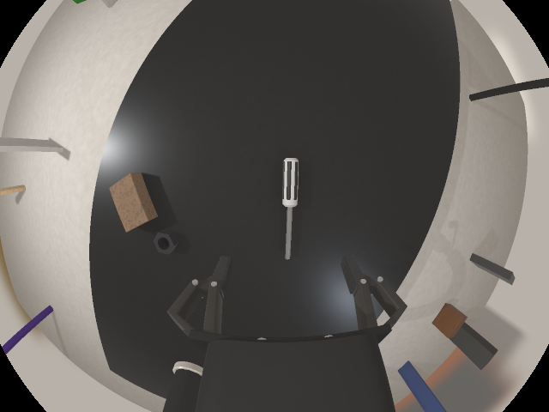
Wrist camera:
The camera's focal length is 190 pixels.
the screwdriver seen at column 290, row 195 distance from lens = 24.3 cm
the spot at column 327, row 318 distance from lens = 30.8 cm
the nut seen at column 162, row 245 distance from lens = 25.4 cm
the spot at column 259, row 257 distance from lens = 27.5 cm
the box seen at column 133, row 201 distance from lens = 21.8 cm
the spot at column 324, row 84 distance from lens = 23.9 cm
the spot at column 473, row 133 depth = 100.7 cm
